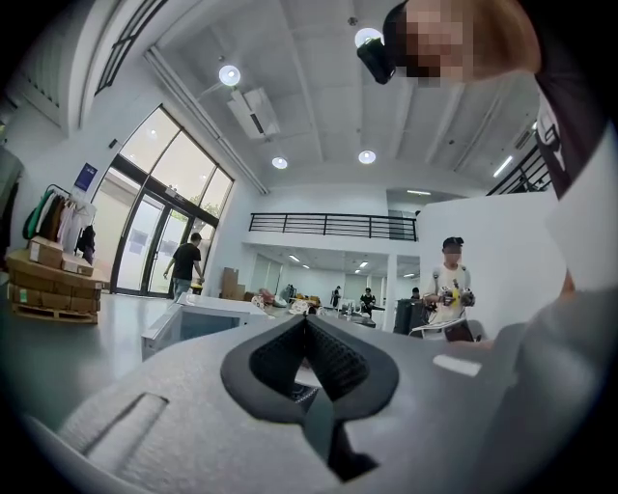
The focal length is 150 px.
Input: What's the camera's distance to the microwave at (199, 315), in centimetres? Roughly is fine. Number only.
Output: 56
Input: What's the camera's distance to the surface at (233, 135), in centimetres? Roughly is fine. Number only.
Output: 374
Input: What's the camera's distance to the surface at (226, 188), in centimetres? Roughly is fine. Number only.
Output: 462
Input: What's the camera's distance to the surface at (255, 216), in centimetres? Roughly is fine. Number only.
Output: 553
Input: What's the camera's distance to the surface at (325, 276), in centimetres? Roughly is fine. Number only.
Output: 612
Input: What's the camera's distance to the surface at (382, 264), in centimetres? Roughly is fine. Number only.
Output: 484
